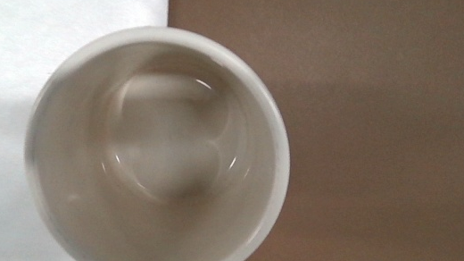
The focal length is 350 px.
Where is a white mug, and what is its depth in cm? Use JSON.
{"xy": [158, 155], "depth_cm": 20.2}
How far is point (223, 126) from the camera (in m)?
0.191
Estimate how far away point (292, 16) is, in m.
0.259
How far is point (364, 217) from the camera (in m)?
0.284
